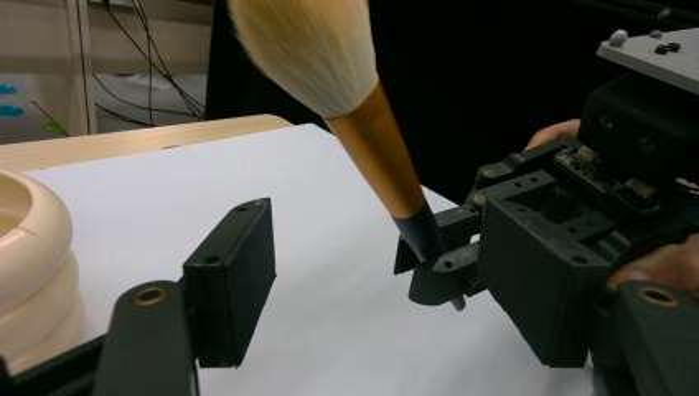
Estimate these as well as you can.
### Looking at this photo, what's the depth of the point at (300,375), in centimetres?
I'd estimate 24.3 cm.

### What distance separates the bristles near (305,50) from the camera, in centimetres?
Its depth is about 6.2 cm.

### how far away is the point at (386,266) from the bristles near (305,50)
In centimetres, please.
About 32.6 cm, straight-line.

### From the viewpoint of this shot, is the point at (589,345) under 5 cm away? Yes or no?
no

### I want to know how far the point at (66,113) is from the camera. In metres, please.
Estimated at 1.476 m.

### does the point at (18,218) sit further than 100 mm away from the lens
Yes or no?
yes

